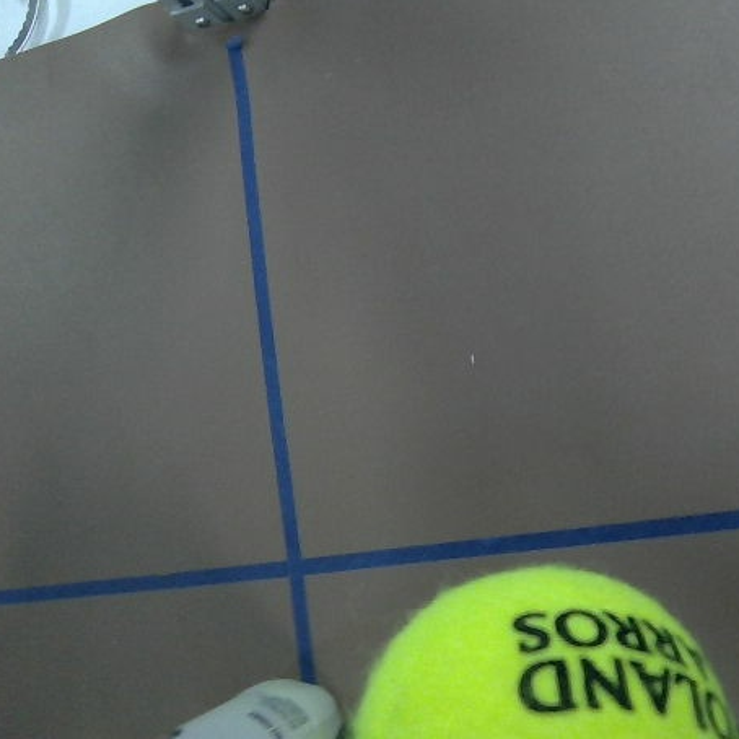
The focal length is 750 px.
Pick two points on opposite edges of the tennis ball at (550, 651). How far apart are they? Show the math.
True size ≈ 5.6 cm
Endpoints: (384, 651), (702, 651)
Apparent size = 702 - 384 = 318 px
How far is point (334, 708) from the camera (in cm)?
43.4
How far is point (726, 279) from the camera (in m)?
0.41
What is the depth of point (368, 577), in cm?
45.0
